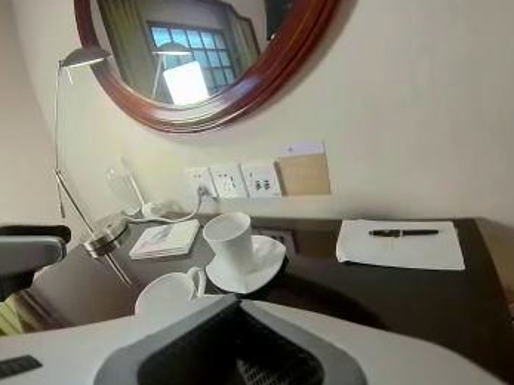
the white ceramic cup at pixel (228, 230) width across: 6.6 cm
the white ceramic cup at pixel (228, 230) length estimate: 9.7 cm
